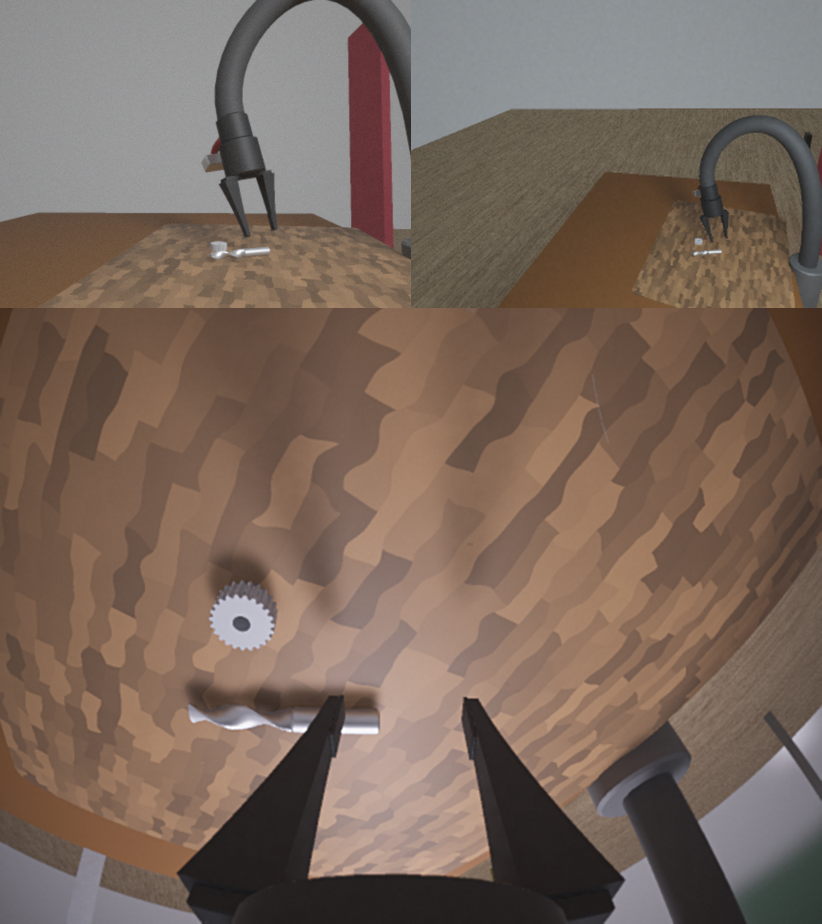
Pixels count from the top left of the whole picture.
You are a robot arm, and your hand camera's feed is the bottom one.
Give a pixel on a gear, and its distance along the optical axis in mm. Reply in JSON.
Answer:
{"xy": [247, 606], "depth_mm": 132}

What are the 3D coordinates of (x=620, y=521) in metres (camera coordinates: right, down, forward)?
(0.084, -0.038, 0.142)

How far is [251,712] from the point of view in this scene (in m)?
0.166

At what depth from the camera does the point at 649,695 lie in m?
0.214

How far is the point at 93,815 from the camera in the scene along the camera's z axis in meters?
0.236

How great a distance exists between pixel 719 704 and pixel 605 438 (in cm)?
223.8

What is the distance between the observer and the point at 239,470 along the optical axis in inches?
4.48

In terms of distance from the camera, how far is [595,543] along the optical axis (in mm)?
147

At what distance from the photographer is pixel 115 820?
0.237 meters

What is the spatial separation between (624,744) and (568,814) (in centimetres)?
220.5

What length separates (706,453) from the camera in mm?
127

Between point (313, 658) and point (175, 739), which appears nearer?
point (313, 658)

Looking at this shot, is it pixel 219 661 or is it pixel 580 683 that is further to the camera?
pixel 580 683

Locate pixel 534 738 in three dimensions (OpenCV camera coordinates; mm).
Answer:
(72, 72, 218)

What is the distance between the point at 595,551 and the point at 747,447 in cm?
9.8

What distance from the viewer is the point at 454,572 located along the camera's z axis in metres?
0.147

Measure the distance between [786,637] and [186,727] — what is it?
96.25 inches

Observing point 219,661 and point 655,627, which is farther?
point 655,627
